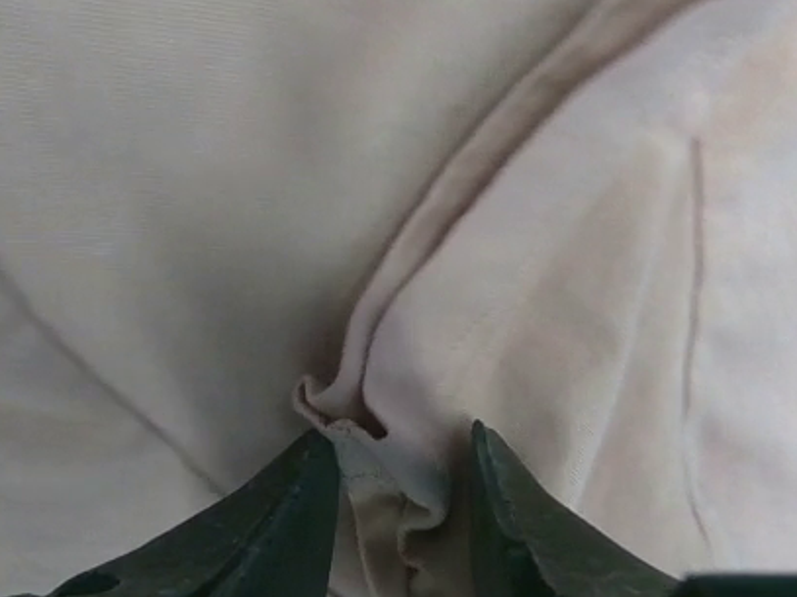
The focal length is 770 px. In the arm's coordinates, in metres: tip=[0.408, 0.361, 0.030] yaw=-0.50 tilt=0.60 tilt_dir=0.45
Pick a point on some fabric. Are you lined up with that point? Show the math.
Fabric: pixel (181, 175)
Going straight down, the gripper lands at: (400, 444)
Gap right in the picture ≈ -0.035 m
Gap up in the picture ≈ 0.054 m
Picture right, in the arm's axes = (cos(yaw), sin(yaw)) = (cos(-0.50), sin(-0.50)) = (0.878, -0.479)
Picture up, in the arm's axes = (-sin(yaw), cos(yaw)) = (0.479, 0.878)
Move = gap right × picture right + gap up × picture up = -0.035 × (0.878, -0.479) + 0.054 × (0.479, 0.878) = (-0.005, 0.064) m
Goal = tip + move = (0.408, 0.361) + (-0.005, 0.064) = (0.403, 0.425) m
Length of the move = √((-0.005)² + 0.064²) = 0.064 m
Lined up (within 0.02 m)? 0.064 ≥ 0.02, so no
